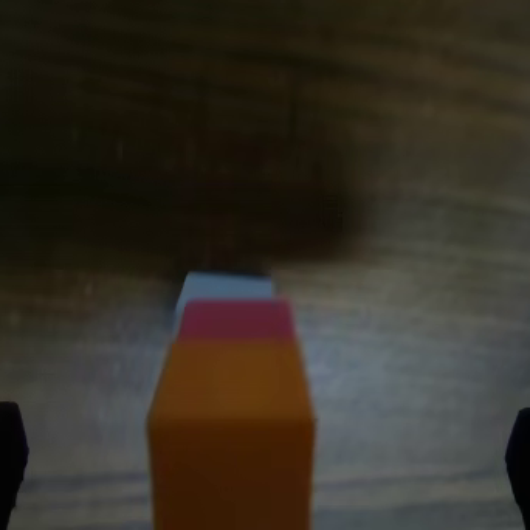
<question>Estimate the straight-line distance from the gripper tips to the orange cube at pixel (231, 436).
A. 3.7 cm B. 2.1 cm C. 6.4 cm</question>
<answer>B</answer>
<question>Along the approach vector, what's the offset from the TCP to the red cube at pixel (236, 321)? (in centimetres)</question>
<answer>1.9 cm</answer>
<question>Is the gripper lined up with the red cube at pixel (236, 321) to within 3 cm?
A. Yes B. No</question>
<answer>A</answer>
